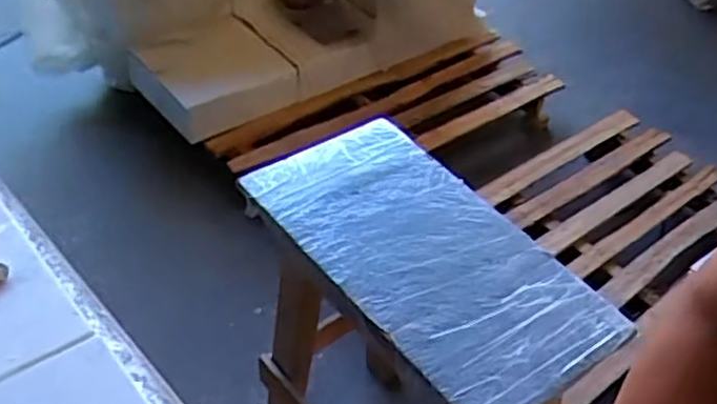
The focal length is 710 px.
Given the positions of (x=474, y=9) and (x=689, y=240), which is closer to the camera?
(x=689, y=240)

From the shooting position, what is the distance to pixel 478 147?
75.44 inches

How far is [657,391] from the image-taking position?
354 mm

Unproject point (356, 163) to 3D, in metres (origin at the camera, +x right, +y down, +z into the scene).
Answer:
(0.001, -0.053, 1.016)

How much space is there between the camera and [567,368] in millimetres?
764

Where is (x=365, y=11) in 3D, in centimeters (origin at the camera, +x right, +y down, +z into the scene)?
(2.5, -50.0, 193.8)

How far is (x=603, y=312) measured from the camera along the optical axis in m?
0.81

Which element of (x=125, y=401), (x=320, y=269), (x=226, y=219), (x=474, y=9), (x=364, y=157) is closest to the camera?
(x=125, y=401)

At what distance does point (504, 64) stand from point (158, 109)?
0.94 meters

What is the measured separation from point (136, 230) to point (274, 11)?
0.68 m

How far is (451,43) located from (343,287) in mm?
1311

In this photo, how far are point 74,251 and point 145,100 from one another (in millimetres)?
473

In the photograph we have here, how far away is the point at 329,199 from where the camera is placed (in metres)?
0.97

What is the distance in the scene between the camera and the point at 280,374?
1.22 meters

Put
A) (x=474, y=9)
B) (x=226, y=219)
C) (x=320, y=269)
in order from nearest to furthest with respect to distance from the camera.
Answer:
(x=320, y=269) < (x=226, y=219) < (x=474, y=9)

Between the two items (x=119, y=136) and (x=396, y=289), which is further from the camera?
(x=119, y=136)

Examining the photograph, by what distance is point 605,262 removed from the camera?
5.051 feet

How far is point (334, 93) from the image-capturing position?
192.0 cm

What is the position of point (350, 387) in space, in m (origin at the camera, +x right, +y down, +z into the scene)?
(-0.014, 0.373, 1.401)

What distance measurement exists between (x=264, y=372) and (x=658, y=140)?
1.20 m

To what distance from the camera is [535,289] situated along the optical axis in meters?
0.85

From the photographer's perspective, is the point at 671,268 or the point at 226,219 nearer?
the point at 671,268

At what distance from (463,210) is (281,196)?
245 millimetres
